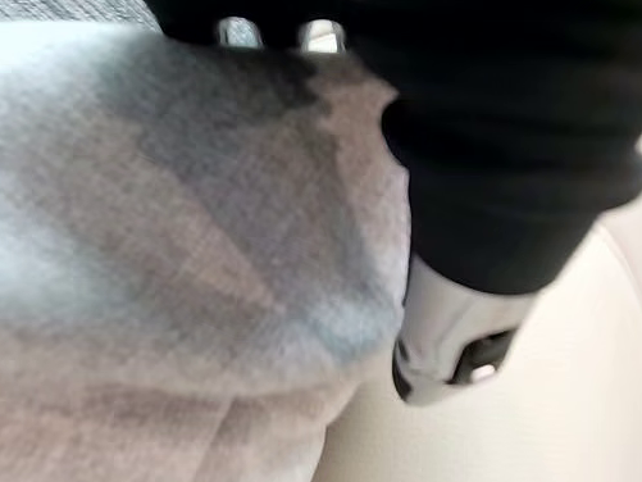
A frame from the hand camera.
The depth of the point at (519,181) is 5.1 cm.
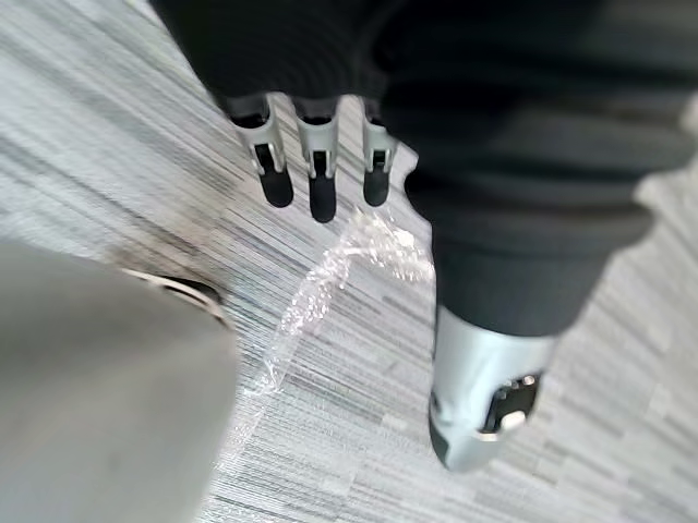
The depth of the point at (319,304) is 59.8 cm.
